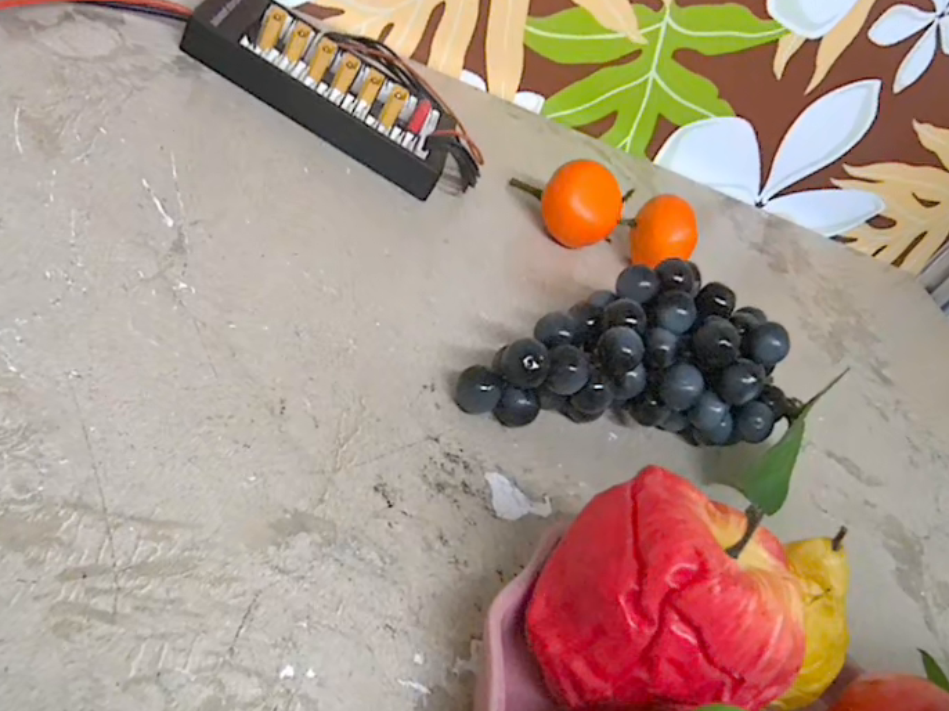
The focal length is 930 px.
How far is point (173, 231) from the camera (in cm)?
35.5
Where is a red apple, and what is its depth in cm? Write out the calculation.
Position in the image: (659, 623)
Opposite edges: (533, 592), (807, 599)
Apparent size = √((807 - 533)² + (599 - 592)²) = 274 px
True size ≈ 7.4 cm
Distance from the camera = focal length × true size / apparent size = 930 × 7.4 / 274 = 25.1 cm
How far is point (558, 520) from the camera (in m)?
0.358
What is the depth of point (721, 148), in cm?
71.3
